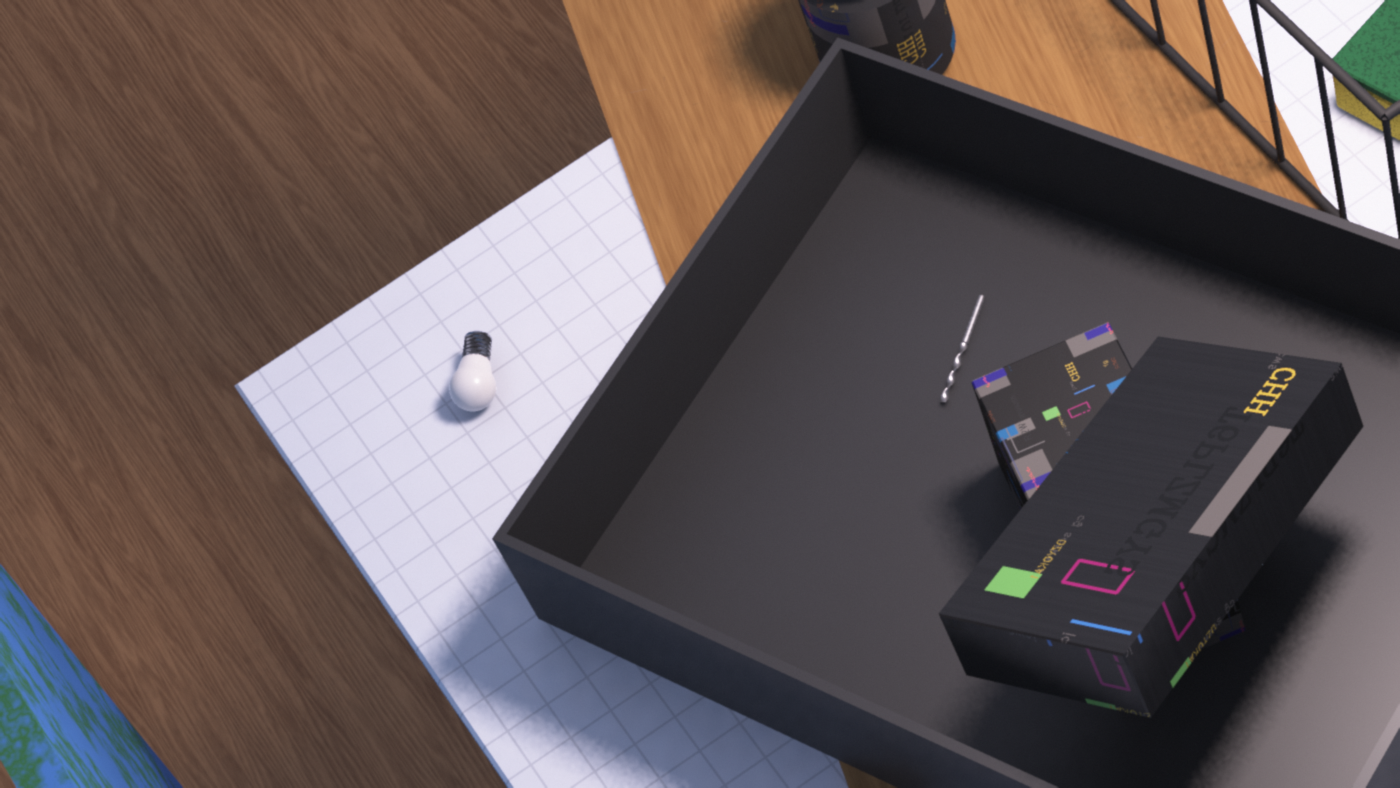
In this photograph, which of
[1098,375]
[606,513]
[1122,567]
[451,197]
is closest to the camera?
[1122,567]

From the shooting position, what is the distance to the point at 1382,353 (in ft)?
5.291

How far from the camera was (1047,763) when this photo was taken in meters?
1.544

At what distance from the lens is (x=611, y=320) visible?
173.2cm

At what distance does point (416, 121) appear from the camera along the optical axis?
2.725m

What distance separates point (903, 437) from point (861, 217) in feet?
0.423

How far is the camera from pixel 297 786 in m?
2.435

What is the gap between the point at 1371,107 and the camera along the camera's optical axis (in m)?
1.522

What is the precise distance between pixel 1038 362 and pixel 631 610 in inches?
8.22

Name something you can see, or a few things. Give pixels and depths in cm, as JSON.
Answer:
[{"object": "box", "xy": [1152, 524], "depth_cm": 146.5}, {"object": "bulb", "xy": [474, 374], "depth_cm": 170.8}]

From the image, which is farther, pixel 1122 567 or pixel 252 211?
pixel 252 211

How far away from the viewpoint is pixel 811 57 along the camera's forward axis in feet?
5.863

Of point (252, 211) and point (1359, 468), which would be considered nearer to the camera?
point (1359, 468)

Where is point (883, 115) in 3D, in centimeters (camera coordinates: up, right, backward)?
(13.4, 8.8, -172.1)

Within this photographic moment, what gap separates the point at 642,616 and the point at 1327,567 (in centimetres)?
30.0

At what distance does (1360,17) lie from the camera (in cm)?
172.1

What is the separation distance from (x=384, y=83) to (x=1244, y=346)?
4.078 ft

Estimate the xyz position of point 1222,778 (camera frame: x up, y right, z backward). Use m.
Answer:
(-0.163, 0.222, -1.520)
